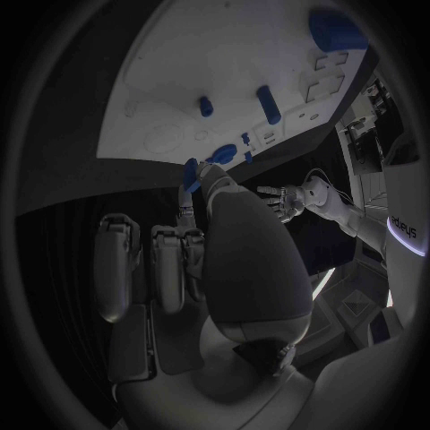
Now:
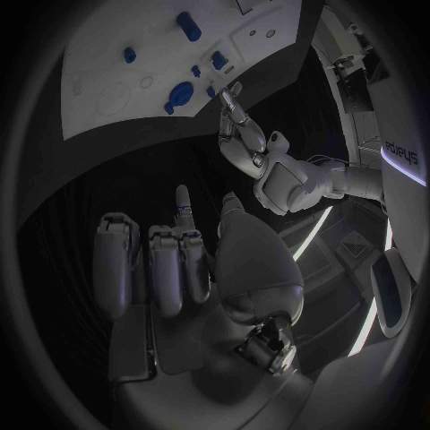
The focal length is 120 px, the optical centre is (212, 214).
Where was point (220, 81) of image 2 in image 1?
[259, 149]
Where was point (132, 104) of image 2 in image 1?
[179, 150]
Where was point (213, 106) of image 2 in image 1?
[243, 165]
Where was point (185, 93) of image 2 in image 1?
[229, 155]
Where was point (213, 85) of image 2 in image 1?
[253, 151]
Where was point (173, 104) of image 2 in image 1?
[214, 160]
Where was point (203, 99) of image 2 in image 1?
[239, 160]
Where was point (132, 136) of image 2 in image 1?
[165, 177]
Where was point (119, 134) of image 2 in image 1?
[155, 172]
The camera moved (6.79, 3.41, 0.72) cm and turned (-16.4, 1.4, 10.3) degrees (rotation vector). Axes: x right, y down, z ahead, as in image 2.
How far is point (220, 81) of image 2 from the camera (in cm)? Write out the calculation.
Match in image 1: (259, 149)
Lens distortion: too large to triangulate
Estimated depth ~ 25.6 cm
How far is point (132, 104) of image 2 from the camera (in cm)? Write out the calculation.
Match in image 1: (179, 150)
Lens distortion: too large to triangulate
Estimated depth ~ 16.2 cm
